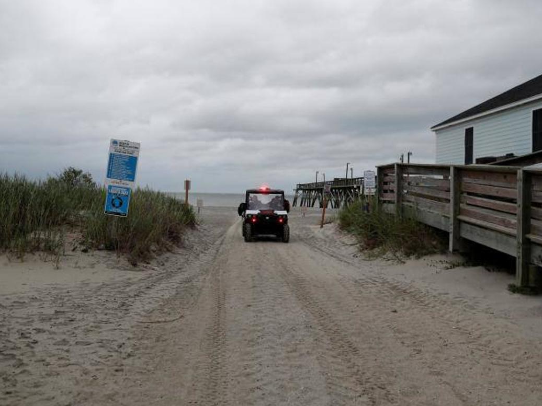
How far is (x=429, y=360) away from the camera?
15.3ft

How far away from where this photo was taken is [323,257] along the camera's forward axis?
12.4 metres

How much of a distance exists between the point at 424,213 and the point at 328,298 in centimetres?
472

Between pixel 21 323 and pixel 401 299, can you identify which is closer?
pixel 21 323

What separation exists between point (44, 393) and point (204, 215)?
2769 cm

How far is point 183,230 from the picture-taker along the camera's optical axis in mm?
15491

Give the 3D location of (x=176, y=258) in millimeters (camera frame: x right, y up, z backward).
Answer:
(-2290, -1343, -11487)

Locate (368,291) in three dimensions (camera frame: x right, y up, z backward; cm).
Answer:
(162, -147, -790)

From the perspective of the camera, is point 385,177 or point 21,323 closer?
point 21,323

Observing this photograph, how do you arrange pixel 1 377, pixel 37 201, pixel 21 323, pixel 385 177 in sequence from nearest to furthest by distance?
pixel 1 377 < pixel 21 323 < pixel 37 201 < pixel 385 177

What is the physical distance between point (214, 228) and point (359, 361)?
17.7m

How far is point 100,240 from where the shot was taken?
384 inches

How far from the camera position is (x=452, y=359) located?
468cm

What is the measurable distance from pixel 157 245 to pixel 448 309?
7113 mm

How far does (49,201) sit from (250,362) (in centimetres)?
774

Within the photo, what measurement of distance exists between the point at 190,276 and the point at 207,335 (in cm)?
415

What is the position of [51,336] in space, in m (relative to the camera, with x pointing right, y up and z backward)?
(-2.24, -1.37, -4.85)

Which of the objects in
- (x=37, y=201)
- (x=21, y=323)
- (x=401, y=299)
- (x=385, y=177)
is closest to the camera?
(x=21, y=323)

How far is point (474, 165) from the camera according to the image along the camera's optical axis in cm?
844

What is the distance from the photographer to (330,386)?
401 centimetres

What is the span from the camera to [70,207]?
1116cm

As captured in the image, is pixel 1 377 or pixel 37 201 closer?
pixel 1 377

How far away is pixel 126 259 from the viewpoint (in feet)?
31.3
